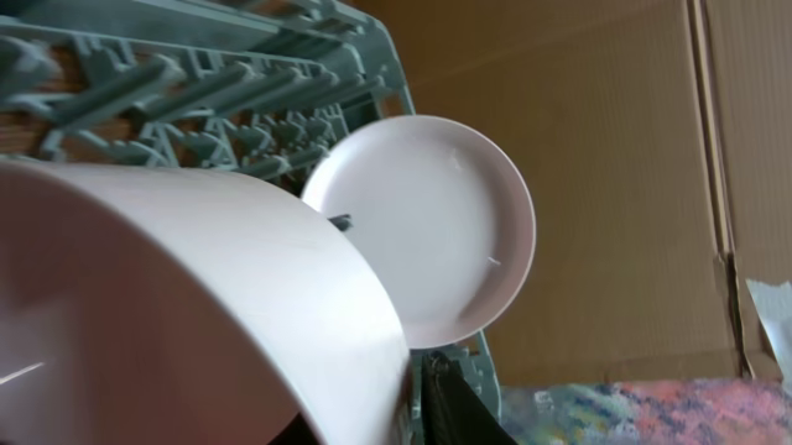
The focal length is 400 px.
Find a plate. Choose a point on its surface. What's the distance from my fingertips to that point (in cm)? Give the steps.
Where the fingertips would meet: at (393, 365), depth ≈ 9.5 cm
Plate: at (425, 183), depth ≈ 33.1 cm
Forward = object depth - fingertip depth = 33.1 - 9.5 = 23.6 cm
Right of the fingertips ≈ 2.4 cm
Down from the fingertips ≈ -6.7 cm
Total distance = sqrt(forward^2 + right^2 + down^2) = sqrt(23.6^2 + 2.4^2 + (-6.7)^2) = 24.6 cm
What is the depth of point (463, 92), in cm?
65.5
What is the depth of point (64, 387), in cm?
11.1
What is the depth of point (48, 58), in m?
0.196
